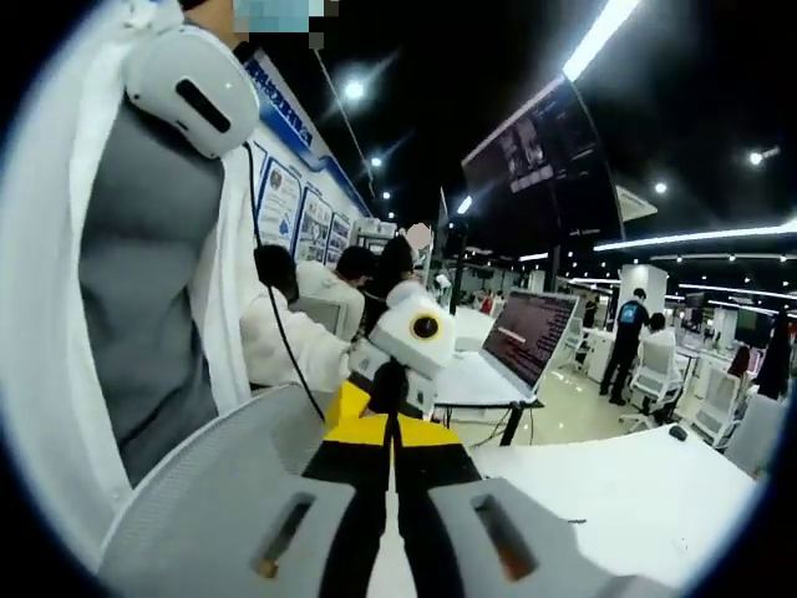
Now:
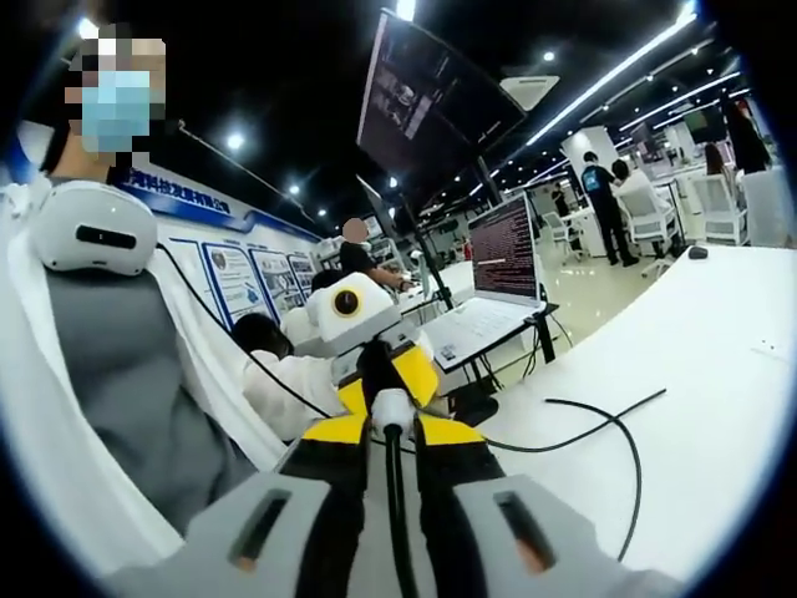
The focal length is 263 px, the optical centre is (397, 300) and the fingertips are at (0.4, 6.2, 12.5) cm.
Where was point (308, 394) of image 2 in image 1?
[303, 359]
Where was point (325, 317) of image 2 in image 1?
[394, 323]
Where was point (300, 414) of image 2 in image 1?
[284, 370]
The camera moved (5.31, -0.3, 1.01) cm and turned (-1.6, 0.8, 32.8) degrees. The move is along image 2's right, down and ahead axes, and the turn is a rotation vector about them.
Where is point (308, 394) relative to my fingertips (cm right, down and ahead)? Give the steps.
Same point in image 1: (303, 359)
Lens distortion: too large to triangulate
Depth ≈ 31.1 cm
Right of the camera ≈ -11.5 cm
Down from the camera ≈ 12.1 cm
Offset = (right, down, depth) − fingertips = (-11.5, 12.1, 31.1) − (0.4, 6.2, 12.5) = (-11.9, 5.9, 18.6) cm
If I closed now, would that point be between the fingertips? no
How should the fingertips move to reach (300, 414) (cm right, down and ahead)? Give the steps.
Same point in image 1: (284, 370)
Lens distortion: too large to triangulate
Depth ≈ 29.2 cm
Right of the camera ≈ -12.1 cm
Down from the camera ≈ 14.2 cm
Offset = (right, down, depth) − fingertips = (-12.1, 14.2, 29.2) − (0.4, 6.2, 12.5) = (-12.5, 8.0, 16.7) cm
If I closed now, would that point be between the fingertips? no
